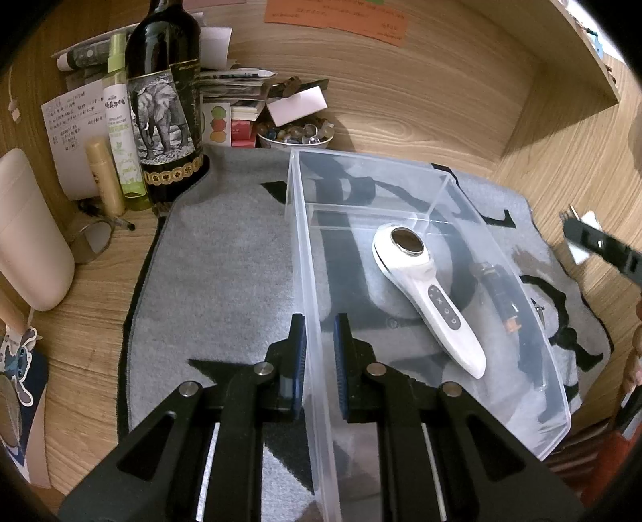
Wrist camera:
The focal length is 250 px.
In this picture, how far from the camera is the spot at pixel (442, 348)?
It's about 6.9 in away.
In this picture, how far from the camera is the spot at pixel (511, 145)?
It's about 15.2 in away.
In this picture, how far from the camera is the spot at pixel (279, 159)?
It's about 10.8 in away.
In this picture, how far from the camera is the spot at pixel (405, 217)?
It's about 10.2 in away.
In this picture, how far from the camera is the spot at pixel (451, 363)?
It's about 6.6 in away.
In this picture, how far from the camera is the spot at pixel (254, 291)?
It's about 7.3 in away.
